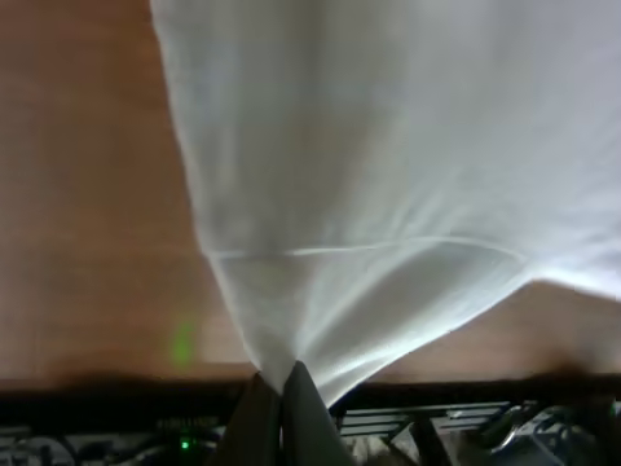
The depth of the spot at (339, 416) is 14.7in.
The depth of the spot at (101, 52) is 5.7in.
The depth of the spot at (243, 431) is 2.5in.
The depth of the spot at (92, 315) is 9.2in.
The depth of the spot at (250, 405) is 2.8in.
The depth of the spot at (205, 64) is 6.3in.
